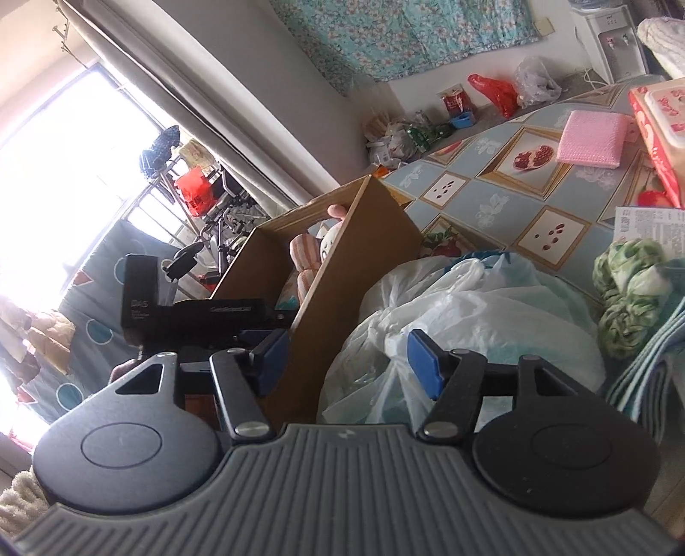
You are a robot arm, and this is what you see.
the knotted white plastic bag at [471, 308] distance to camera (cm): 18.8
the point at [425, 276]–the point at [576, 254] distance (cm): 16.0
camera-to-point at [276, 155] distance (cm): 165.0
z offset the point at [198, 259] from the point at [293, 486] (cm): 209.7
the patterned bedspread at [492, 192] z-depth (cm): 40.7
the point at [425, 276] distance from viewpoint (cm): 27.3
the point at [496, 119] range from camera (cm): 140.9
